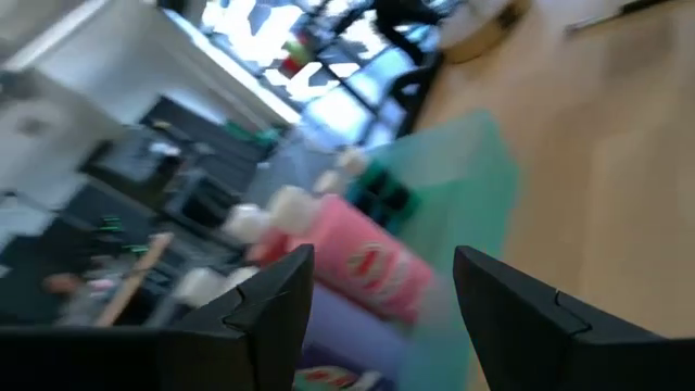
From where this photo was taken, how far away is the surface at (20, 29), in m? 3.131 m
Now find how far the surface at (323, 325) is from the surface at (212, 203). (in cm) 369.8 cm
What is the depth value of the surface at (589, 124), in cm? 28.5 cm
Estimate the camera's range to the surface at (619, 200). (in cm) 23.1 cm
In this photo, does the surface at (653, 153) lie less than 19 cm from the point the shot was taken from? no
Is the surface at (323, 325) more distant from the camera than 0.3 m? no
